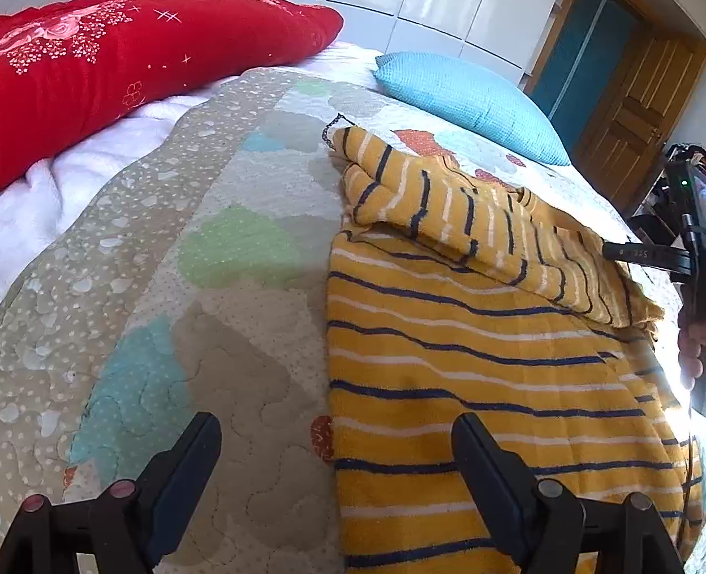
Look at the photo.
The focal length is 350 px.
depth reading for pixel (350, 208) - 0.28 m
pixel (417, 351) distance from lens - 0.20 m
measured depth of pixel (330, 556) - 0.11 m
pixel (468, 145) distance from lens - 0.54 m
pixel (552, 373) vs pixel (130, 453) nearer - pixel (130, 453)
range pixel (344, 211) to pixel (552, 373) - 0.21 m
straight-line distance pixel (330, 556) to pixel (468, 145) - 0.60 m
